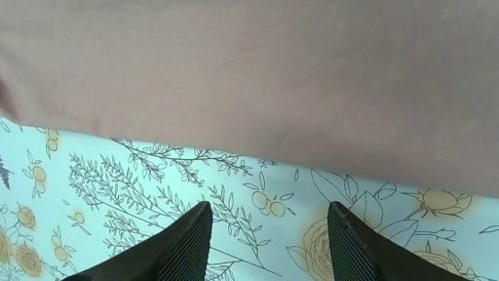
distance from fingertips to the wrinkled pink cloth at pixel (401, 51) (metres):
0.08
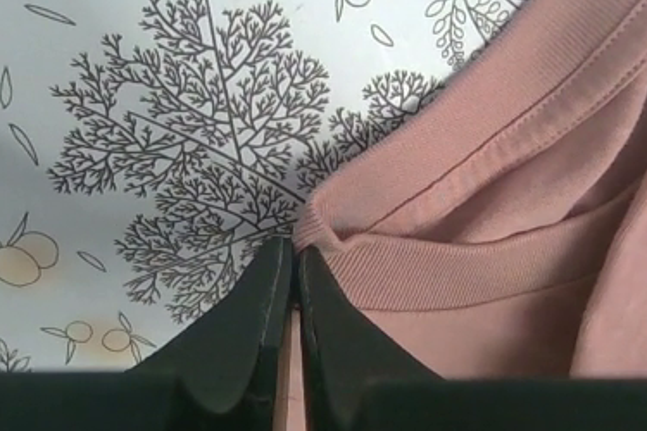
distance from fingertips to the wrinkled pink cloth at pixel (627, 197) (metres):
0.09
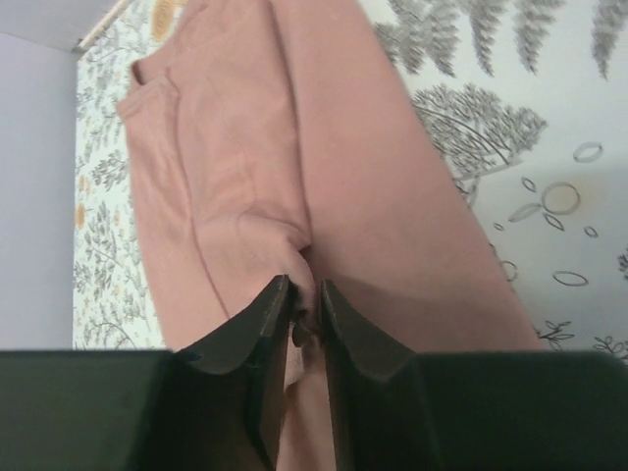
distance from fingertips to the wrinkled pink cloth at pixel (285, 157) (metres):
0.06
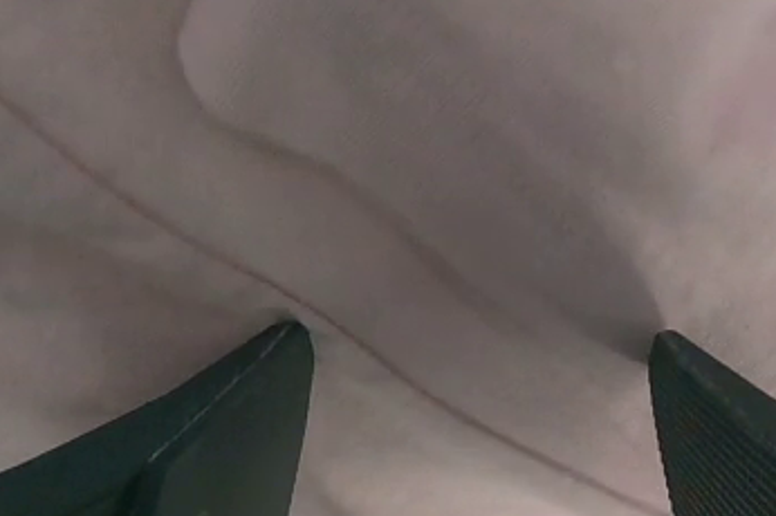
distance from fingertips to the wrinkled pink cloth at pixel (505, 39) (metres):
0.05
